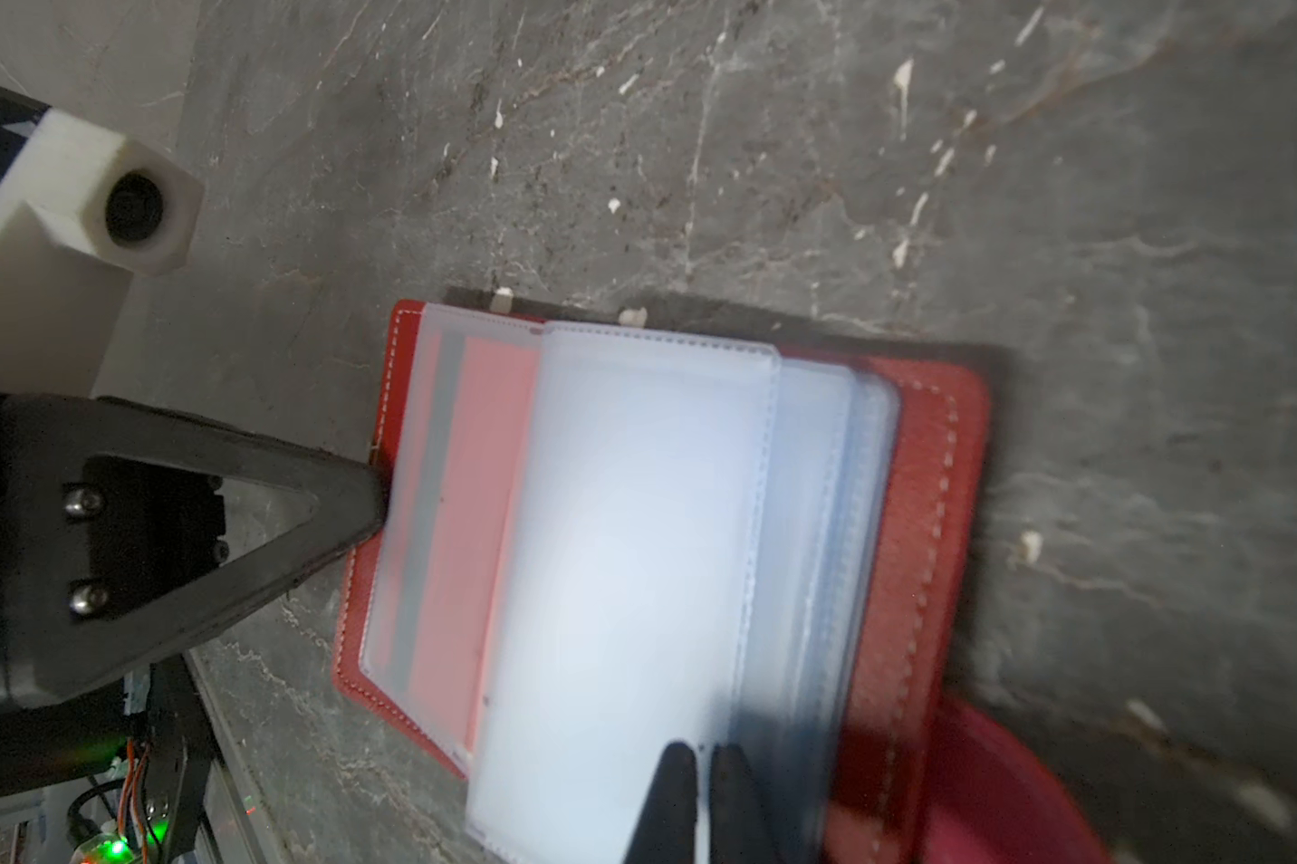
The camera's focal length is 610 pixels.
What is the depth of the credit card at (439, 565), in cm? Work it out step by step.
Physical span ≈ 9.4 cm
Edge pixels: (412, 720), (482, 321)
Span in the image = √((482 - 412)² + (720 - 321)²) = 405 px
Depth = focal length · physical span / span in the image = 610 · 9.4 / 405 = 14.2 cm
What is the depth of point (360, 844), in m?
0.18
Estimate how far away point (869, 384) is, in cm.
8.5
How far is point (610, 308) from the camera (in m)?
0.13
